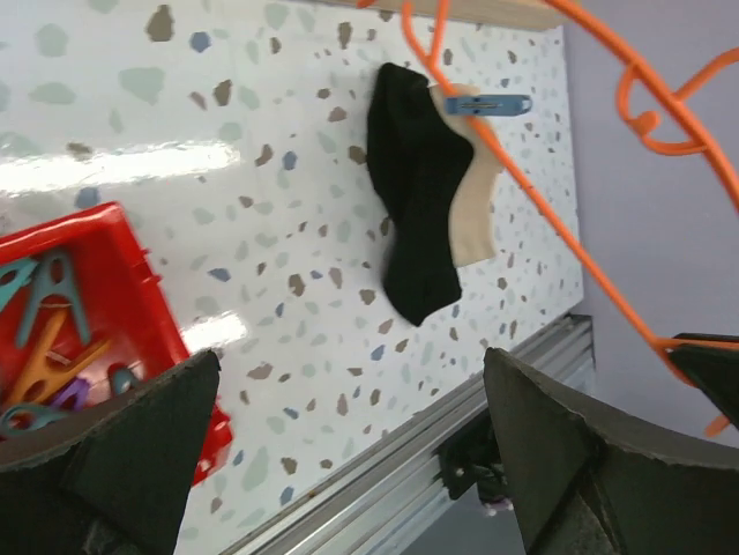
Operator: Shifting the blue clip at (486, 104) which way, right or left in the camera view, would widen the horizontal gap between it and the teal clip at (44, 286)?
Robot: Right
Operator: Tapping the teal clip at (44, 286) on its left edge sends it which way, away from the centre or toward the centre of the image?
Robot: Toward the centre
